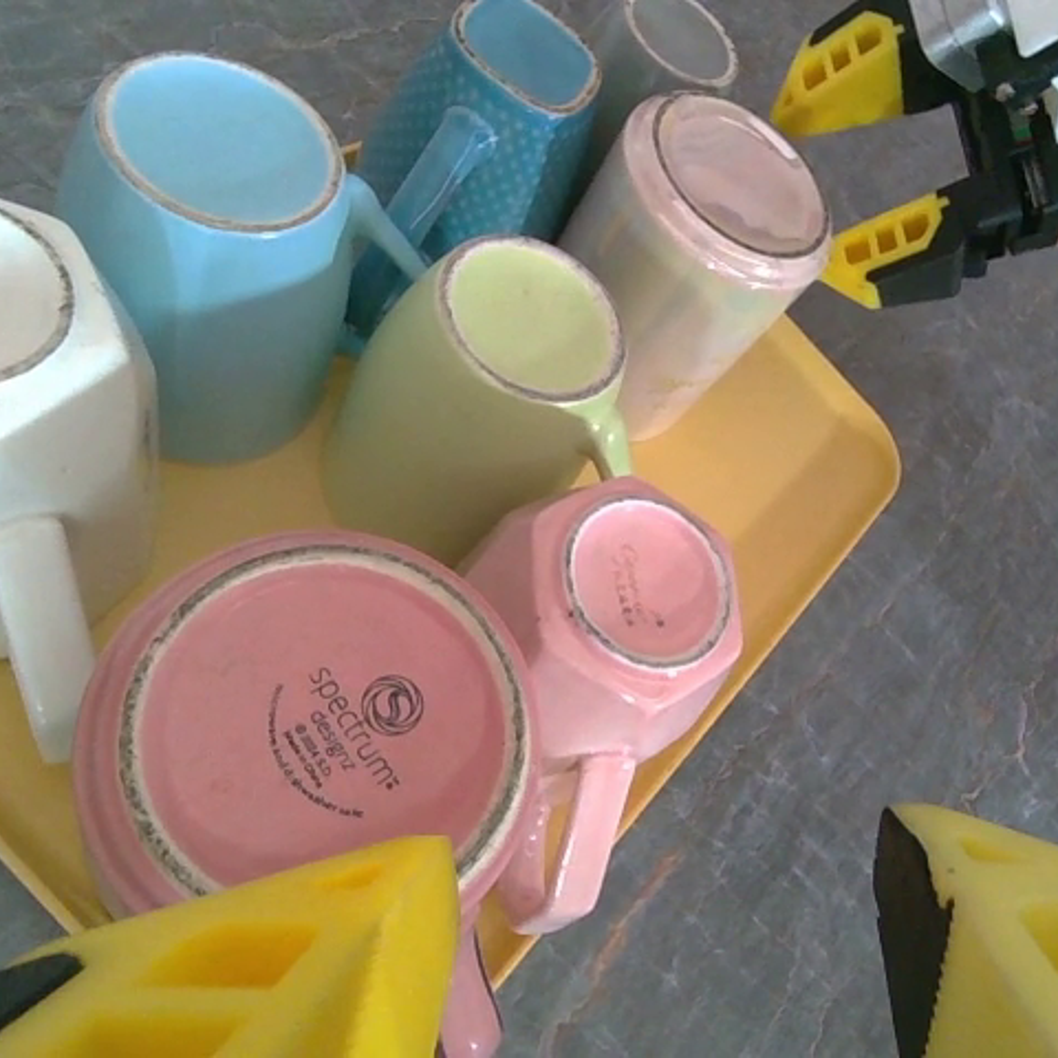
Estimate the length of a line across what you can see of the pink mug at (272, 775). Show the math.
Actual size ≈ 8.0 cm
Endpoints: (77, 747), (528, 813)
Size in the image = √((528 - 77)² + (813 - 747)²) = 456 px
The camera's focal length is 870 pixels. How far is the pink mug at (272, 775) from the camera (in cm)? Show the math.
Distance = focal length × actual size / size in the image = 870 × 8.0 / 456 = 15.3 cm
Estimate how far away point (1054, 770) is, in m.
0.427
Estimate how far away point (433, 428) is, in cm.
24.6
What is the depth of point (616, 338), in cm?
25.7
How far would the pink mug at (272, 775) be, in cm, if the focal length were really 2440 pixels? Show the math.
Distance = focal length × actual size / size in the image = 2440 × 8.0 / 456 = 42.8 cm
